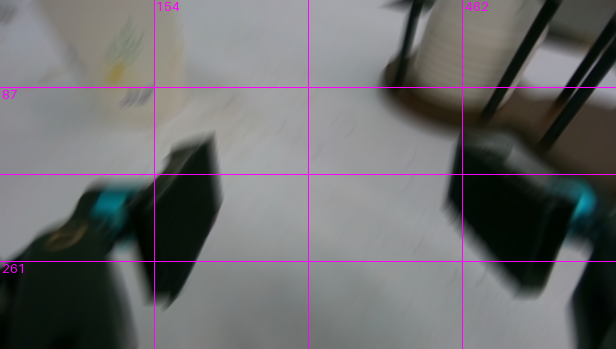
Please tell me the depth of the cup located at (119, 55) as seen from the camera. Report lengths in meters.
0.161 m
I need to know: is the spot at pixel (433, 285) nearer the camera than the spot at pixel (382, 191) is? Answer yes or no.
yes
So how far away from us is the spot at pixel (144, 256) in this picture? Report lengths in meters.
0.069 m
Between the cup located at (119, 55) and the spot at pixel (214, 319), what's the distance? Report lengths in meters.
0.138 m
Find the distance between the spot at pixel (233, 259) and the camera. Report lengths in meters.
0.134 m
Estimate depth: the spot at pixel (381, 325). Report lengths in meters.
0.118 m
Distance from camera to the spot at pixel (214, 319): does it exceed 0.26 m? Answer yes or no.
no
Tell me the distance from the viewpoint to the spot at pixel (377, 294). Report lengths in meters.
0.127 m
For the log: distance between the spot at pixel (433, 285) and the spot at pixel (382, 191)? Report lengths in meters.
0.054 m
